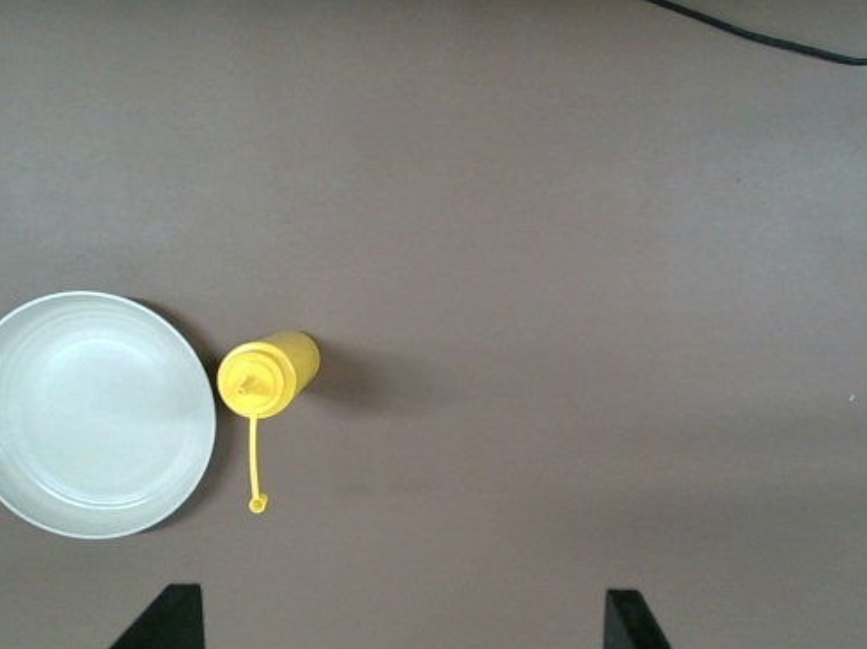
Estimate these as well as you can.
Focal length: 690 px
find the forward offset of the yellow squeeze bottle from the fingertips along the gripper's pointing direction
9.9 inches.

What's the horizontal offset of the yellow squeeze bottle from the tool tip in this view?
Left by 4.0 inches.

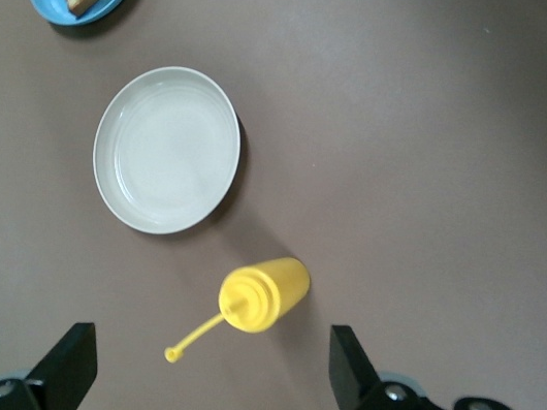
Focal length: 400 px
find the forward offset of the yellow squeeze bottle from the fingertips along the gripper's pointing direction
4.7 inches.

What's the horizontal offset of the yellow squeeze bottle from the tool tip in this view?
Right by 0.9 inches.

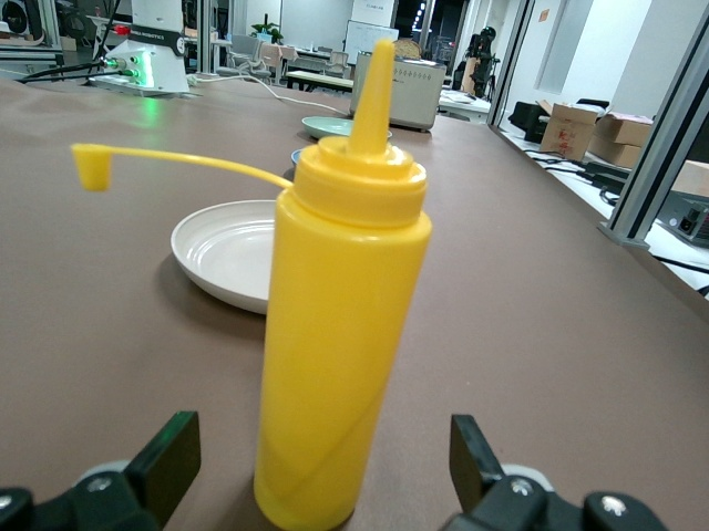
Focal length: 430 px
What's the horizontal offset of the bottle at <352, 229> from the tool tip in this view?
Right by 0.4 inches.

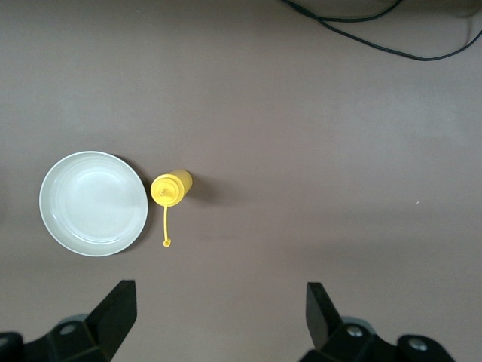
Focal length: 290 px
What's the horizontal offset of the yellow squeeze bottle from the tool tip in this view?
Left by 3.5 inches.

